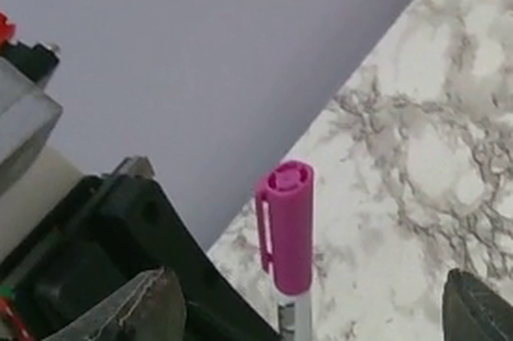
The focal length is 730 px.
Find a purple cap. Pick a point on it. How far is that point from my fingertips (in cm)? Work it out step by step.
Where the fingertips would meet: pixel (308, 289), depth ≈ 14.9 cm
Purple cap: pixel (284, 198), depth ≈ 17.8 cm
Forward = object depth - fingertip depth = 17.8 - 14.9 = 2.9 cm
Right of the fingertips ≈ -0.7 cm
Down from the fingertips ≈ -1.8 cm
Straight-line distance = √(forward² + right² + down²) = √(2.9² + (-0.7)² + (-1.8)²) = 3.5 cm
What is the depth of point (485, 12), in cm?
62.9
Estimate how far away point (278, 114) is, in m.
0.77
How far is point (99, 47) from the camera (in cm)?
67.5
